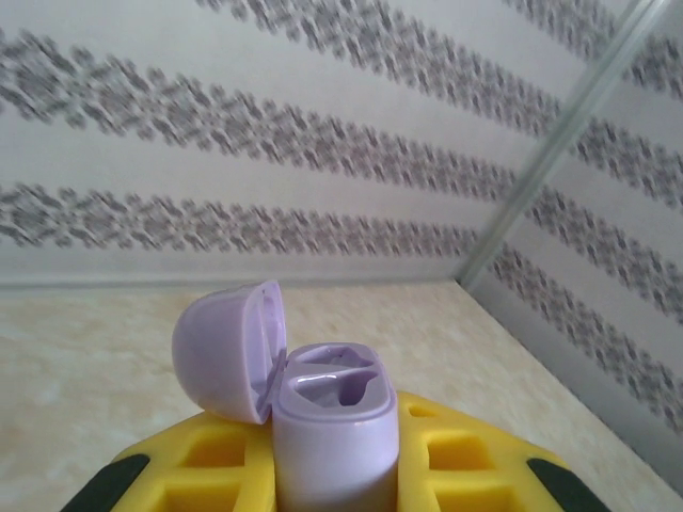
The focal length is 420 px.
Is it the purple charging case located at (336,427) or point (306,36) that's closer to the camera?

It's the purple charging case located at (336,427).

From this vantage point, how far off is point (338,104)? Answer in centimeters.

Point (338,104) sits about 50.4 centimeters away.

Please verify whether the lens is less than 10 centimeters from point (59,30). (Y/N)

N

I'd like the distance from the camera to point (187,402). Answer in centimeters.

Looks like 38.7 centimeters.

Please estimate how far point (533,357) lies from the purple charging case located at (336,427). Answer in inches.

roughly 29.7 inches

